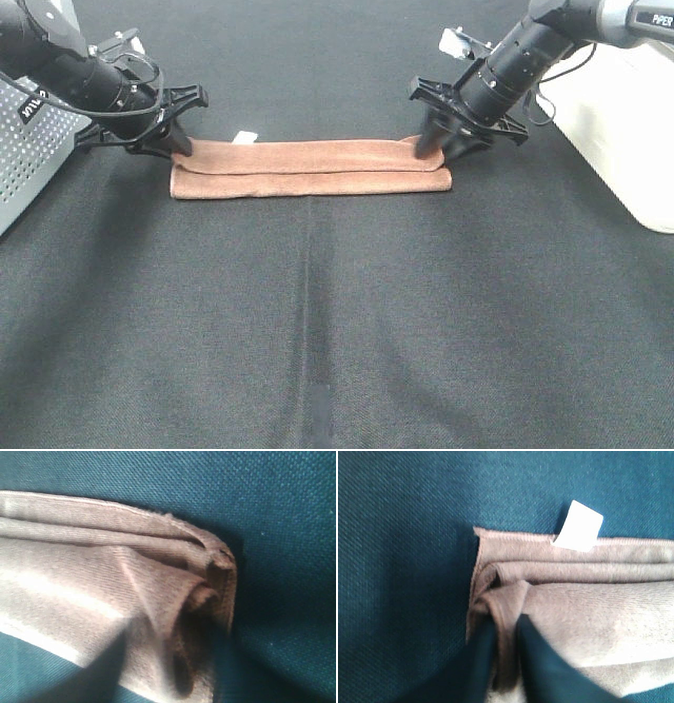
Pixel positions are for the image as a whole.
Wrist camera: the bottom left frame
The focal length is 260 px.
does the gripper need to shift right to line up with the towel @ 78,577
no
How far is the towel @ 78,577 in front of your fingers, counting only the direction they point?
approximately 0.7 in
